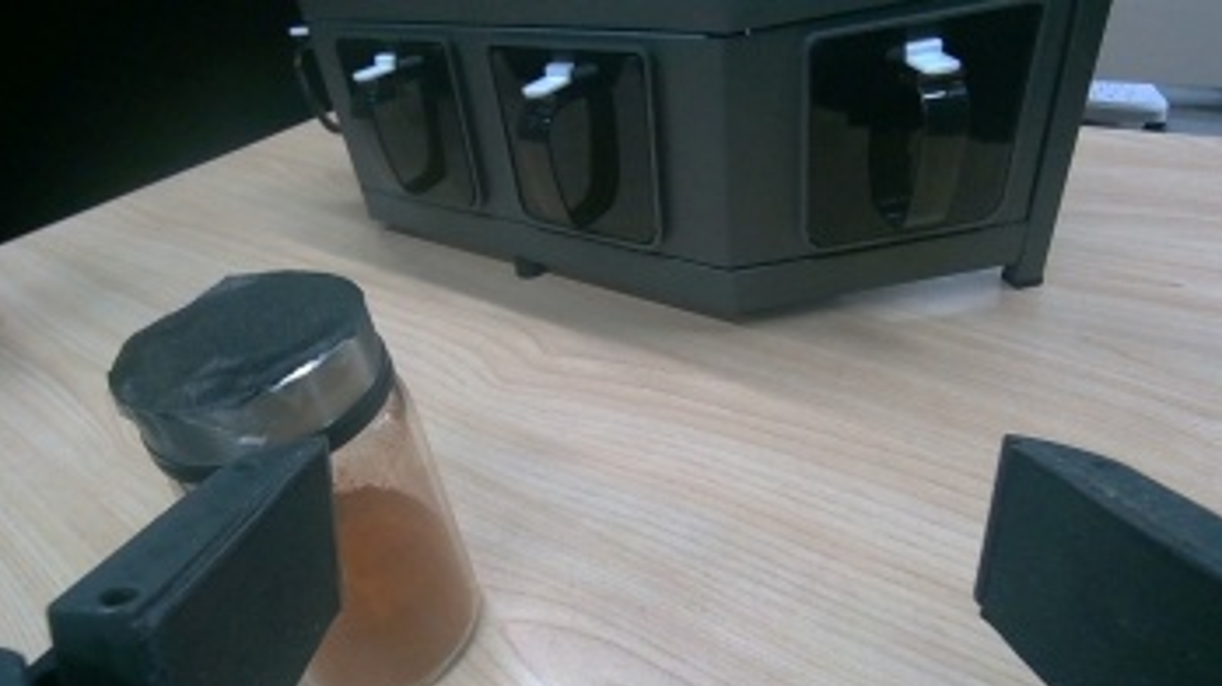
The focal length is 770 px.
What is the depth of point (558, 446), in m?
0.288
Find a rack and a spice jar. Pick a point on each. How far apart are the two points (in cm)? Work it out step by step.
Rack: pixel (695, 141), depth ≈ 28.6 cm
Spice jar: pixel (400, 575), depth ≈ 18.8 cm
Gap across the image ≈ 16.7 cm
Depth gap = 28.6 - 18.8 = 9.8 cm
Straight-line distance = √(gap across the image² + depth gap²) = √(16.7² + 9.8²) = 19.4 cm
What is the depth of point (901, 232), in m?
0.307
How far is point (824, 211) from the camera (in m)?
0.295
